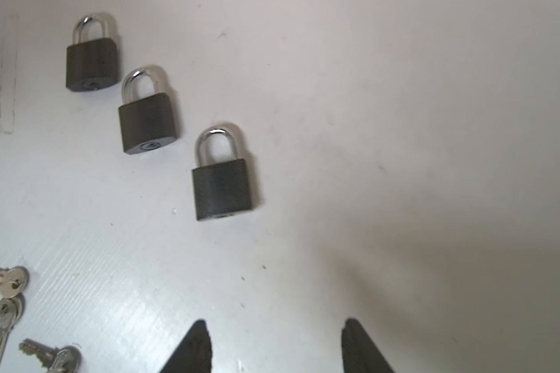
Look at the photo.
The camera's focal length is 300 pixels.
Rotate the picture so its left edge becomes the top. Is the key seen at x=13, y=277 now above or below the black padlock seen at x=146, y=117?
Above

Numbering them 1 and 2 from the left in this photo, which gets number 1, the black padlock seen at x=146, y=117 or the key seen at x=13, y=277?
The key

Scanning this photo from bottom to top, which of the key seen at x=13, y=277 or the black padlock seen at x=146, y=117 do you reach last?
The black padlock

